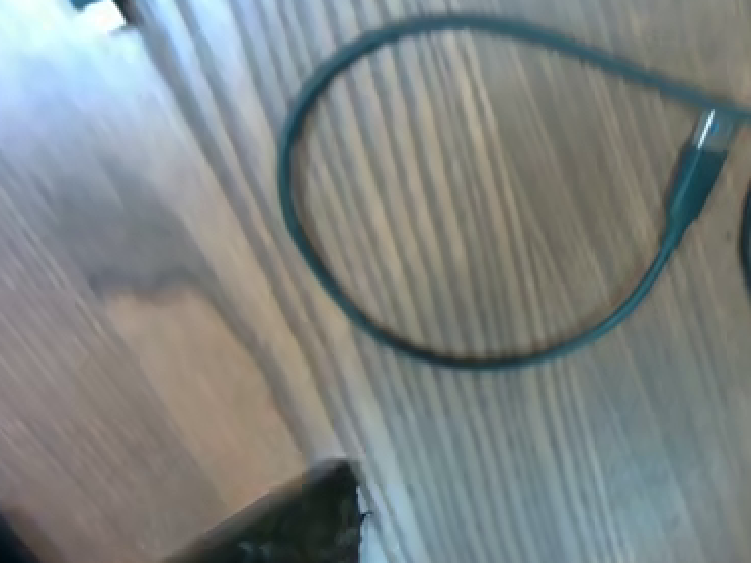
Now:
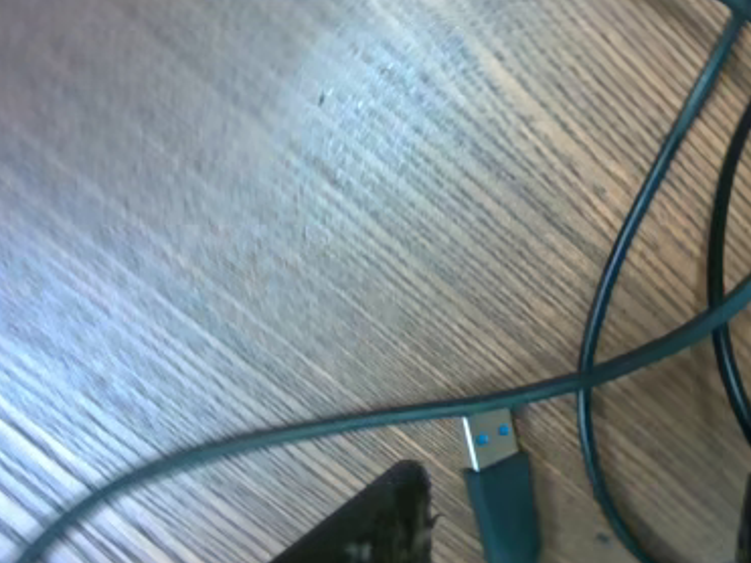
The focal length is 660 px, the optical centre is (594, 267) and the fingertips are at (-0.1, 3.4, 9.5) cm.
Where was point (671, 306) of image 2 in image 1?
out of view
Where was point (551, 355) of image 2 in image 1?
out of view
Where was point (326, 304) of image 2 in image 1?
out of view
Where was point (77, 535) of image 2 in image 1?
[423, 35]
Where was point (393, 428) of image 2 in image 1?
[656, 90]
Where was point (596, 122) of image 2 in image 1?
out of view
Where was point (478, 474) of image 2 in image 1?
[698, 151]
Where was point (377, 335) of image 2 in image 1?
[683, 22]
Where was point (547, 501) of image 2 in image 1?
[715, 192]
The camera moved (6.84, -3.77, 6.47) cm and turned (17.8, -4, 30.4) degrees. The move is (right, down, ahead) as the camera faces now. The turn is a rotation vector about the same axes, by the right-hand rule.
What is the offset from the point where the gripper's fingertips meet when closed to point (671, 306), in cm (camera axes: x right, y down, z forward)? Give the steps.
Match in image 1: out of view, so can't triangulate
Depth by eye ~ 16.7 cm
Right of the camera = (x - centre x) * depth / focal length = (671 - 594) * 16.7 / 660 = 1.9 cm
Down from the camera = (y - centre y) * depth / focal length = (306 - 267) * 16.7 / 660 = 1.0 cm
Offset = (right, down, depth) - fingertips = (1.9, 1.0, 16.7) - (-0.1, 3.4, 9.5) = (2.0, -2.4, 7.2) cm
Between the fingers? no
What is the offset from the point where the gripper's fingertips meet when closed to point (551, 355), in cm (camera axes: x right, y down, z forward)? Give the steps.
Match in image 1: out of view, so can't triangulate
Depth by eye ~ 16.3 cm
Right of the camera = (x - centre x) * depth / focal length = (551 - 594) * 16.3 / 660 = -1.1 cm
Down from the camera = (y - centre y) * depth / focal length = (355 - 267) * 16.3 / 660 = 2.2 cm
Offset = (right, down, depth) - fingertips = (-1.1, 2.2, 16.3) - (-0.1, 3.4, 9.5) = (-1.0, -1.2, 6.8) cm
Between the fingers? no
